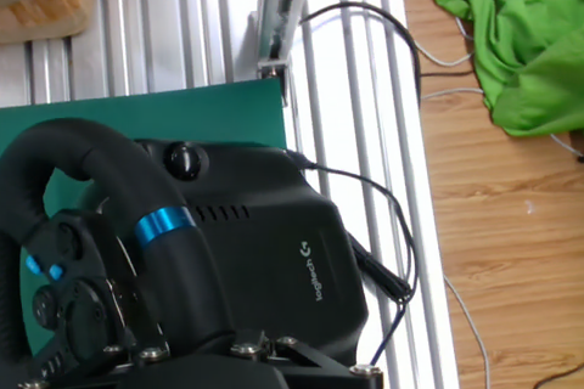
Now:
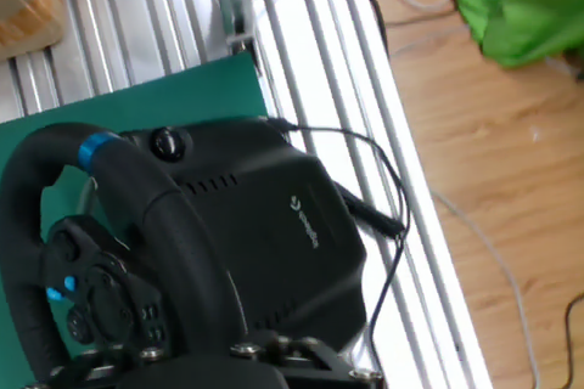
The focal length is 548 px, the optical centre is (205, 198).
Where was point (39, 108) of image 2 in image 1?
[48, 99]
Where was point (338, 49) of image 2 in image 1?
[370, 93]
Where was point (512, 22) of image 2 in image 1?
[526, 93]
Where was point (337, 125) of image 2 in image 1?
[356, 171]
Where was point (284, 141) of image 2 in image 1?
[302, 179]
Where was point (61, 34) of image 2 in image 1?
[85, 26]
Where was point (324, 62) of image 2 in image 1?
[353, 104]
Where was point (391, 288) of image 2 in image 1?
[385, 353]
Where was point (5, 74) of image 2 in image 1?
[18, 57]
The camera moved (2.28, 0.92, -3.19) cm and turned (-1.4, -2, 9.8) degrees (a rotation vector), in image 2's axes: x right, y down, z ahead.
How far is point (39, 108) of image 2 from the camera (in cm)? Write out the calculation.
Match in image 1: (48, 99)
Lens distortion: small
Without the rotation = (48, 99) rotated by (1.4, 2, -9.8) degrees = (52, 113)
Disparity in x = 52 − 39 = 13 px
Pixels from centre = 52 − 205 = -153 px
Depth = (focal length × move right − pixels from centre × move ahead) ÷ disparity = (548 × 2.28 − (-153) × (-3.19)) ÷ 13 = (1249.44 − 488.07) ÷ 13 = 761.37 ÷ 13 = 58.6 cm
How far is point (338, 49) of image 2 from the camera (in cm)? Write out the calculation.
Match in image 1: (370, 93)
Lens distortion: small
Without the rotation = (370, 93) rotated by (1.4, 2, -9.8) degrees = (370, 49)
Disparity in x = 370 − 338 = 32 px
Pixels from centre = 370 − 205 = 165 px
Depth = (focal length × move right − pixels from centre × move ahead) ÷ disparity = (548 × 2.28 − 165 × (-3.19)) ÷ 32 = (1249.44 − (-526.35)) ÷ 32 = 1775.79 ÷ 32 = 55.5 cm
